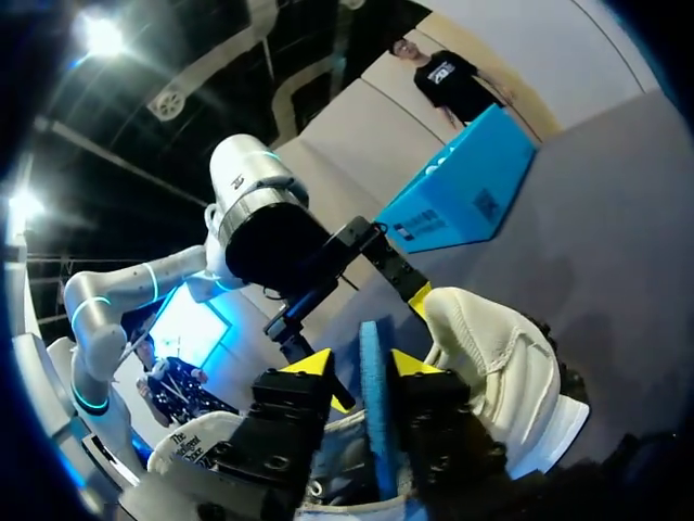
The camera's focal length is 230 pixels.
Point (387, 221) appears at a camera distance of 58 centimetres.
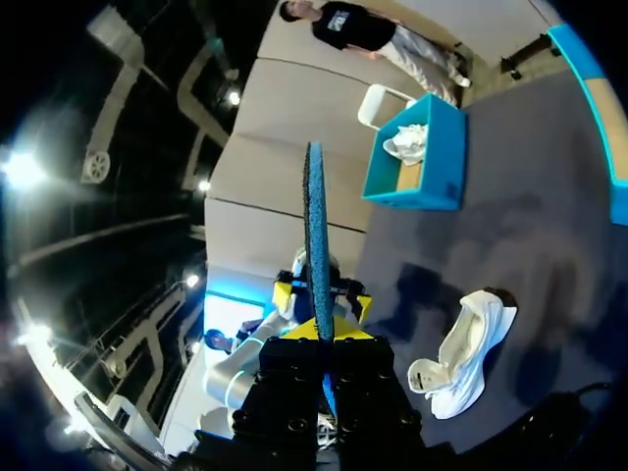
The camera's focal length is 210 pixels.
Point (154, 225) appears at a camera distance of 347 centimetres.
